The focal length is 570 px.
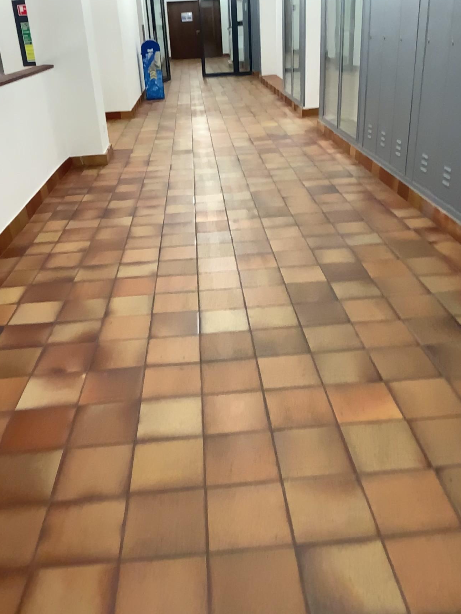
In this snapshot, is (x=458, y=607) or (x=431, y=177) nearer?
(x=458, y=607)

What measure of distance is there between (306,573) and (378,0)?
4.87 meters

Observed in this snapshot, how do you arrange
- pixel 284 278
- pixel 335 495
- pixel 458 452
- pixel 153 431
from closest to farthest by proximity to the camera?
1. pixel 335 495
2. pixel 458 452
3. pixel 153 431
4. pixel 284 278

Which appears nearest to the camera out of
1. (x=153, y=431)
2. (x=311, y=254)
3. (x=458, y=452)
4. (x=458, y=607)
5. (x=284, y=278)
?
(x=458, y=607)

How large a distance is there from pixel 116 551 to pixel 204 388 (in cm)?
84

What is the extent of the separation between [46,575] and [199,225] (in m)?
3.00

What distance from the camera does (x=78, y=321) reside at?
295 cm

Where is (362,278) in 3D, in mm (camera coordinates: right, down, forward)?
(761, -162, 3289)

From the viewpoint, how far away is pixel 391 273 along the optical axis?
132 inches

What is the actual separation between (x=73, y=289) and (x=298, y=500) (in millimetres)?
2020

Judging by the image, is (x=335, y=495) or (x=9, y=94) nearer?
(x=335, y=495)

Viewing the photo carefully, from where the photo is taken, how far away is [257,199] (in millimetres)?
4788

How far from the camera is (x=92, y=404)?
229 cm

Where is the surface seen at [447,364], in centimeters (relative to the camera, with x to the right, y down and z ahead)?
(93, 25, 244)

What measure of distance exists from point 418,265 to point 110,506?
2.39 m

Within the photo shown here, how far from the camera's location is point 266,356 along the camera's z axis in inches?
101

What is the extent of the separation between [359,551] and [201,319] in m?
1.53

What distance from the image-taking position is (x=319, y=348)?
2609mm

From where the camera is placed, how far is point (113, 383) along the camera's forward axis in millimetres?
2431

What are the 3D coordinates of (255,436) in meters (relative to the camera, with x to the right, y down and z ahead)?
(0.09, 0.47, 2.08)

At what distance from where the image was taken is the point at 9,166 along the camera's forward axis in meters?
4.17

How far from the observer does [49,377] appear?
249cm

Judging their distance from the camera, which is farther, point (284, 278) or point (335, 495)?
point (284, 278)
